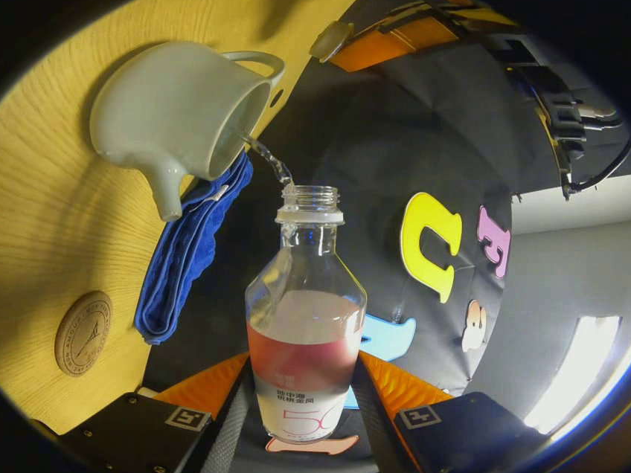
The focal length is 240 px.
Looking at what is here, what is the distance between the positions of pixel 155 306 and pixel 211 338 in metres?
0.25

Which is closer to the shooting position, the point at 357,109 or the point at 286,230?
the point at 286,230

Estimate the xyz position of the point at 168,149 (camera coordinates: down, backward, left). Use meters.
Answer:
(-0.035, -0.066, 0.049)

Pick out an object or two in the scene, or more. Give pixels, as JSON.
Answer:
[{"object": "teapot lid", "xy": [330, 41]}, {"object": "water bottle", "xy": [304, 328]}]

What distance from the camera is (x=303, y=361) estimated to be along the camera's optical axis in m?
0.09

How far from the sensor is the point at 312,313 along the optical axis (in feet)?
0.30

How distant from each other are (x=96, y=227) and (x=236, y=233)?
0.41 meters

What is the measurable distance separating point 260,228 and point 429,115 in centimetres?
69.4

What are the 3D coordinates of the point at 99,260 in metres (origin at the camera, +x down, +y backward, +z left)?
(0.016, -0.118, 0.154)

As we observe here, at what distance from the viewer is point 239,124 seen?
0.11 m

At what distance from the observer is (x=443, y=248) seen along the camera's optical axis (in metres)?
0.76

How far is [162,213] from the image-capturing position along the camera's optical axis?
75mm

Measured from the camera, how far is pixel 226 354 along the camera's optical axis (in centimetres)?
43.3

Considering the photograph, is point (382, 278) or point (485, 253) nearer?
point (382, 278)

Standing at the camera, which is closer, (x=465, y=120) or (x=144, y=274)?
(x=144, y=274)

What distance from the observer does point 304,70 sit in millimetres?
473

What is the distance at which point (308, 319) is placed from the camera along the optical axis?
9.0 centimetres

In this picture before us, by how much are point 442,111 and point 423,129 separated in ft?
0.42
